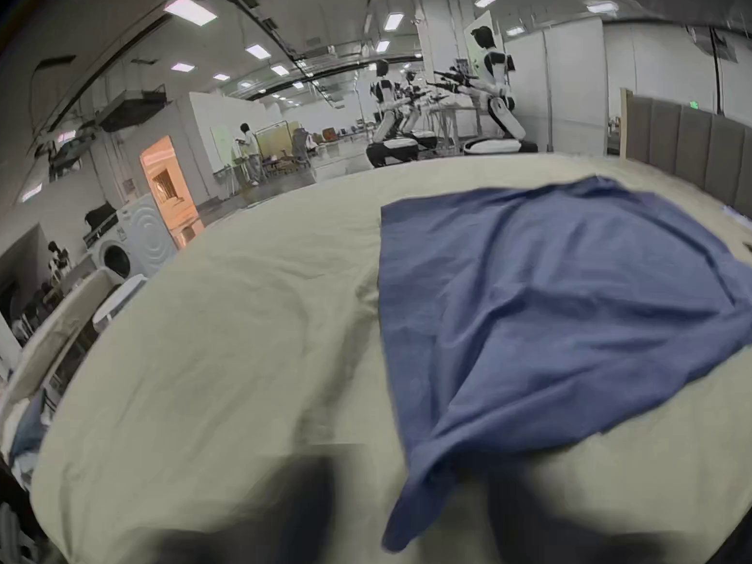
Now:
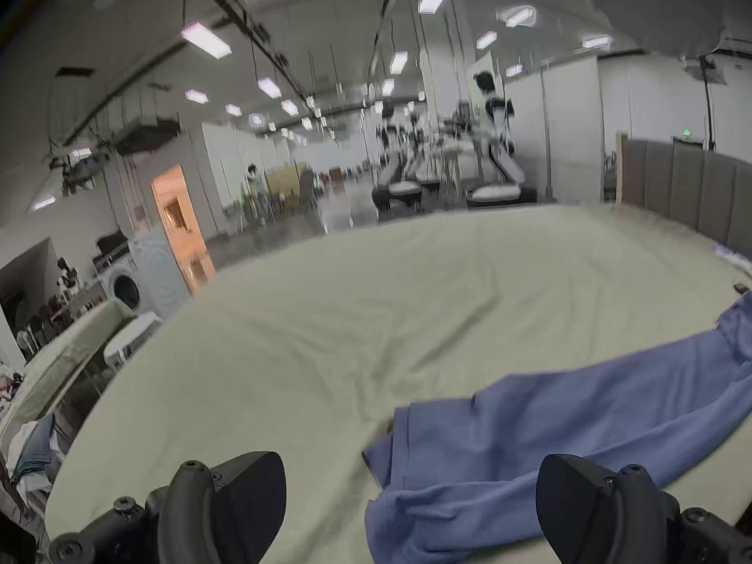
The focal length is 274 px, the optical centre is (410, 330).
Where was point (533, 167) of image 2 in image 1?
[534, 125]
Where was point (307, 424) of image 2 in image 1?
[282, 346]
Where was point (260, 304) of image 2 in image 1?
[245, 246]
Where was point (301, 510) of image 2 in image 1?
[266, 439]
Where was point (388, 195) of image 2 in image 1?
[383, 151]
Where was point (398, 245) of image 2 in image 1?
[391, 184]
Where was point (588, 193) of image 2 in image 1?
[591, 153]
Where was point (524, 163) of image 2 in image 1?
[525, 120]
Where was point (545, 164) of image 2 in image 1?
[546, 123]
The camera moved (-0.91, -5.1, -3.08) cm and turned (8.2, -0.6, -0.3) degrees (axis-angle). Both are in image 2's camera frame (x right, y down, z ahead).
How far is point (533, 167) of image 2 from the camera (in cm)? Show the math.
Match in image 1: (534, 125)
Lens distortion: too large to triangulate
Depth ≈ 322.3 cm
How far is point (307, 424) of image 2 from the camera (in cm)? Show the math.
Match in image 1: (282, 346)
Lens distortion: too large to triangulate
Depth ≈ 26.6 cm
